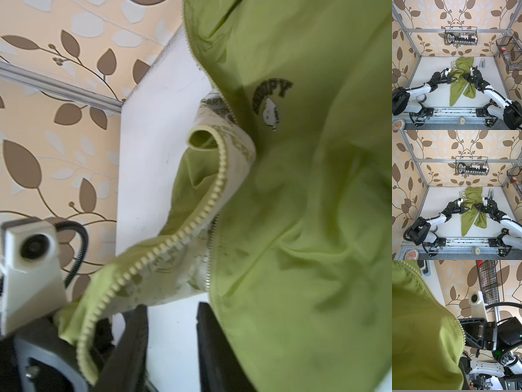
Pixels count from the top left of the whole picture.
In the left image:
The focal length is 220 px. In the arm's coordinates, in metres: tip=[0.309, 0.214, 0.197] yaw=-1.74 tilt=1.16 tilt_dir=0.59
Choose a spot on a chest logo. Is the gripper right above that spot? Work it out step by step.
Chest logo: at (271, 102)
Where the gripper would land: (336, 284)
Error right in the picture ≈ -0.004 m
Error up in the picture ≈ 0.143 m
Picture right, in the arm's axes = (cos(yaw), sin(yaw)) = (cos(-1.74), sin(-1.74)) = (-0.168, -0.986)
Picture up, in the arm's axes = (-sin(yaw), cos(yaw)) = (0.986, -0.168)
Move = error right × picture right + error up × picture up = -0.004 × (-0.168, -0.986) + 0.143 × (0.986, -0.168) = (0.142, -0.020) m
New position = tip + move = (0.309, 0.214) + (0.142, -0.020) = (0.451, 0.194) m
Length of the move = √(0.142² + (-0.020)²) = 0.143 m
Lined up (within 0.02 m)? 0.143 ≥ 0.02, so no
